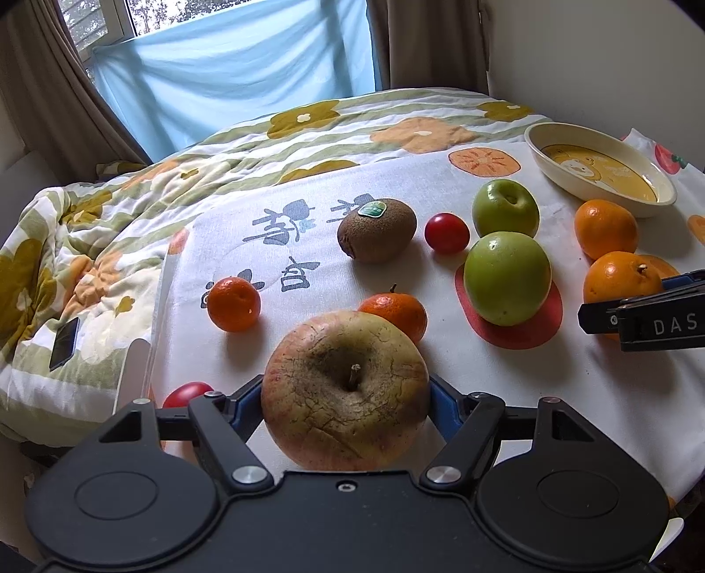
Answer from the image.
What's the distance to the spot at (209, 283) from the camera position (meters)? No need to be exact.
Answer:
0.26 meters.
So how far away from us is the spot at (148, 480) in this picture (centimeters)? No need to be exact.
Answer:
5 centimeters.
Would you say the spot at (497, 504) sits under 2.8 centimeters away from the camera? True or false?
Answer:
False.
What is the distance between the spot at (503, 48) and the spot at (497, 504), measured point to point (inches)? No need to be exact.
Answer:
63 inches.
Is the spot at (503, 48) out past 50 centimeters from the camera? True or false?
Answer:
True.
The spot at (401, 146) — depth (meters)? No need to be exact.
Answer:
0.76 meters.
